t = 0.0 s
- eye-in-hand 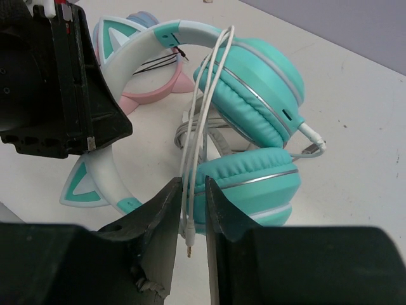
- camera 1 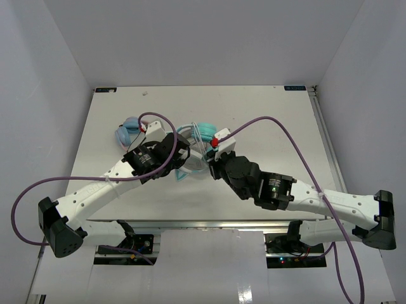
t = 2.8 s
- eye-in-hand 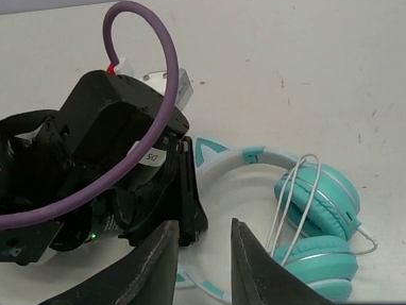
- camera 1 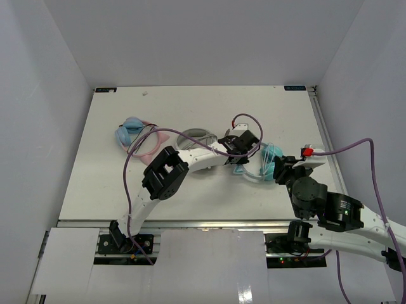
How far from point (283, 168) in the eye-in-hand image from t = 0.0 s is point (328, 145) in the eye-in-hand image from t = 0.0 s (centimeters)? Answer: 37.4
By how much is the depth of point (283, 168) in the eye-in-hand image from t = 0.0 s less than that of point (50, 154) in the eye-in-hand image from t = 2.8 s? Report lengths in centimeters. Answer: 9.8
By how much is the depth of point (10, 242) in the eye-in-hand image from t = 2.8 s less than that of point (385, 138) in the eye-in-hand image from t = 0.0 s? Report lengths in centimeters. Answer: 25.4
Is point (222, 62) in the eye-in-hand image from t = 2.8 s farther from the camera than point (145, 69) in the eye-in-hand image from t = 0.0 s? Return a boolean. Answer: true
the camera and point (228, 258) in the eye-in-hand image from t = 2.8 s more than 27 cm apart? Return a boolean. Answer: true
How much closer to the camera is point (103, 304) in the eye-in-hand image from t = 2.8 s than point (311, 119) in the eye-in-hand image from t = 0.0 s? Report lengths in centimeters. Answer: 42.8
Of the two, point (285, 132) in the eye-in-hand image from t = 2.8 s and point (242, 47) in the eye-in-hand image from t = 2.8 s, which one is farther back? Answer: point (242, 47) in the eye-in-hand image from t = 2.8 s
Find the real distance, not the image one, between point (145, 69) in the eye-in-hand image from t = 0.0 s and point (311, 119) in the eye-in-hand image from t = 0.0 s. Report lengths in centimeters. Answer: 36.5
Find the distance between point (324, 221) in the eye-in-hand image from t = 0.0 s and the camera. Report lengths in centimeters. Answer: 41.5
